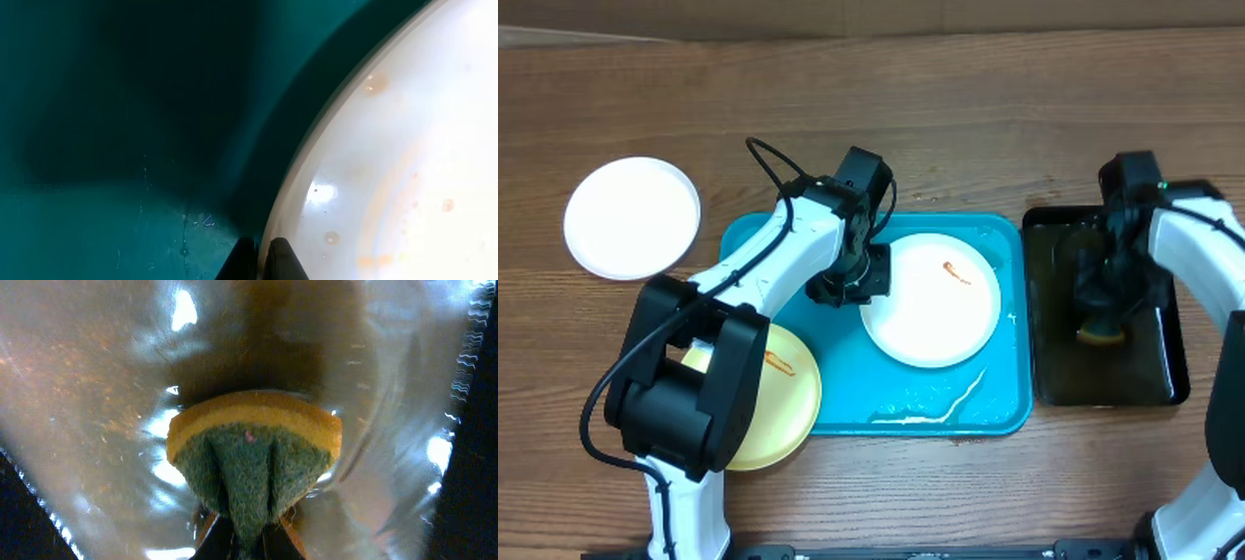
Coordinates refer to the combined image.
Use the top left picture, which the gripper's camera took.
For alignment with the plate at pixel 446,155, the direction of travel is right.
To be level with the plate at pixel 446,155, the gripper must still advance 19mm.
